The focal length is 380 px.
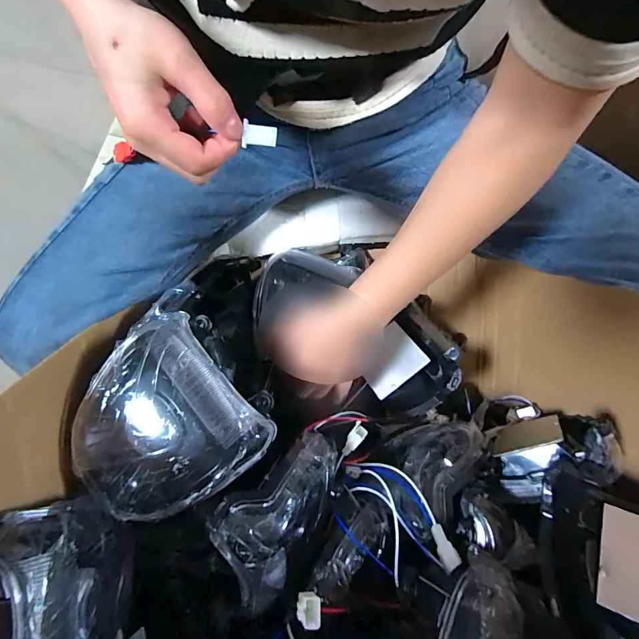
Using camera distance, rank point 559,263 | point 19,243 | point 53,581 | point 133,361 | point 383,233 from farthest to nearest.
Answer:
point 19,243
point 383,233
point 559,263
point 133,361
point 53,581

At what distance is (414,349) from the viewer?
44.9 centimetres

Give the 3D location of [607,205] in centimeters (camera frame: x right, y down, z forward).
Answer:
(24.9, -10.2, 34.6)

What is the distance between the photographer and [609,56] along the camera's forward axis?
18.9 centimetres

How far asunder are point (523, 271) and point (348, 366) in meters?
0.239

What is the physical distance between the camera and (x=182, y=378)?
268 mm

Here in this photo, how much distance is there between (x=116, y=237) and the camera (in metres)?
0.344

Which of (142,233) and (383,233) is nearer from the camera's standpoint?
(142,233)

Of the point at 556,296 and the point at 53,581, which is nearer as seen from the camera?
the point at 53,581

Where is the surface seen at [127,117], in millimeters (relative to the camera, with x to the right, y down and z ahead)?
(-100, -105, 182)

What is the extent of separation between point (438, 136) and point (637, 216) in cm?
18.1

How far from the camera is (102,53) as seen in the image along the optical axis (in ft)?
0.578

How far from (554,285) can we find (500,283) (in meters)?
0.071

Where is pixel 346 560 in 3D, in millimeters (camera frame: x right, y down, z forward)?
(17, 168, 293)

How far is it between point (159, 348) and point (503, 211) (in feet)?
0.838

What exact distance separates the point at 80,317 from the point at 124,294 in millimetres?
43

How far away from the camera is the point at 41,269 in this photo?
32.3 cm

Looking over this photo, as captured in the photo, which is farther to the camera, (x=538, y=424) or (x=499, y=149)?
(x=538, y=424)

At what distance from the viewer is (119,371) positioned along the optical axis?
0.271 meters

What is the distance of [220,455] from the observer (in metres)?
0.275

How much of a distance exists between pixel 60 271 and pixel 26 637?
25.3cm

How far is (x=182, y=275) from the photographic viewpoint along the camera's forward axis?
1.311 feet

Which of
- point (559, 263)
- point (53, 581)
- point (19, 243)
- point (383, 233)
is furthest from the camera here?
point (19, 243)
